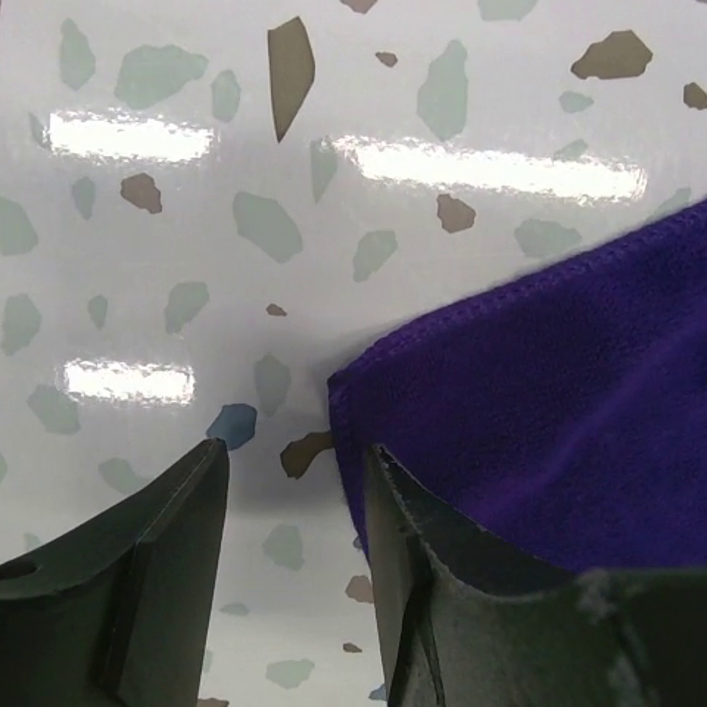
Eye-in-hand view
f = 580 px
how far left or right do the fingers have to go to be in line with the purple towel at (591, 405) 8.2 centimetres to the right
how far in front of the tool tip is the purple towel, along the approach 1.5 centimetres
